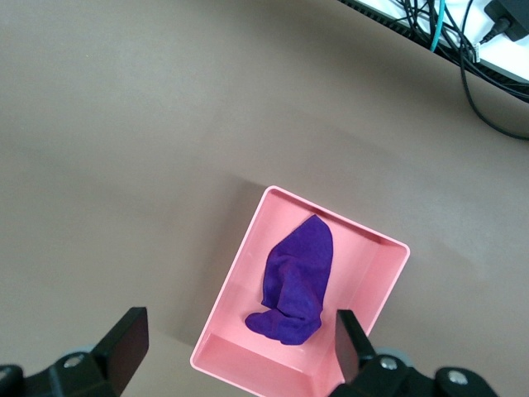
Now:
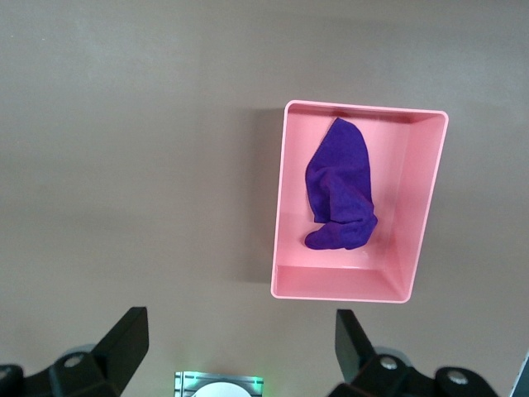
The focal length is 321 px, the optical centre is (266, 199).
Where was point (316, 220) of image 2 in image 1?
[263, 302]
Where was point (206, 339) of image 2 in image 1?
hidden
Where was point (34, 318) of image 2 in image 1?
out of view
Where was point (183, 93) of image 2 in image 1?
[186, 143]
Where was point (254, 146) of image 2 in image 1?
[230, 212]
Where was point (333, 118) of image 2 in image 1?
[311, 213]
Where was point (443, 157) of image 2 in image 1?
[402, 286]
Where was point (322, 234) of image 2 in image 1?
[263, 319]
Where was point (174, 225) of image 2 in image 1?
[129, 256]
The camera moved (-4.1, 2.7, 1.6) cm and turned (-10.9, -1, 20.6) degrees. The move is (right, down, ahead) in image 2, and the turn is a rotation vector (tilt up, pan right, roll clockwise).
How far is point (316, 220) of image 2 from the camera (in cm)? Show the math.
Same point in image 1: (263, 302)
Lens distortion: small
Without the rotation = (263, 302) rotated by (10.9, 1, -20.6) degrees = (293, 233)
Parallax in x = 293 - 316 = -23 px
Pixels from centre = 293 - 266 = 27 px
Depth = (focal length · move right - pixels from centre · move ahead) / parallax = (321 · (-4.1) - 27 · 1.6) / (-23) = (-1316.1 - 43.2) / (-23) = -1359.3 / (-23) = 59.1 cm
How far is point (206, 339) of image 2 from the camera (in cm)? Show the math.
Same point in image 1: hidden, so can't triangulate
Depth by eye ≈ 67.8 cm
